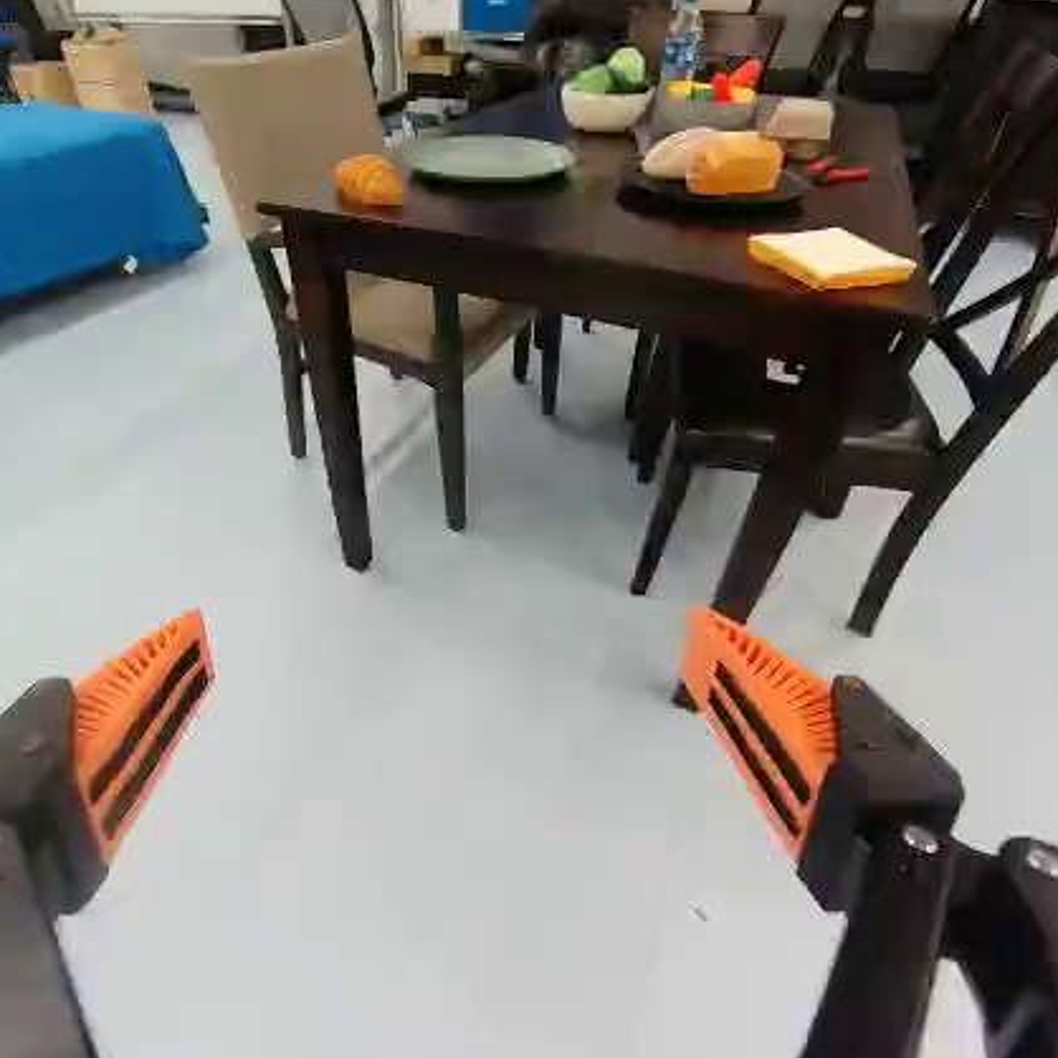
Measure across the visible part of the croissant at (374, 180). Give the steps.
Physical size ~ 8.9 cm
Edge pixels: (335, 180), (401, 180)
Apparent size = 401 - 335 = 66 px
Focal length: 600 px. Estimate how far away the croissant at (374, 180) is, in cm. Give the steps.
Depth = focal length * physical size / apparent size = 600 * 8.9 / 66 = 80.9 cm
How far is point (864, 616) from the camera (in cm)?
107.9
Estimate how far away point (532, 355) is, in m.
1.859
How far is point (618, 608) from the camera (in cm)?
116.1
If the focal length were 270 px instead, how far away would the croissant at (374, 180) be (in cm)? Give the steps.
Depth = focal length * physical size / apparent size = 270 * 8.9 / 66 = 36.4 cm
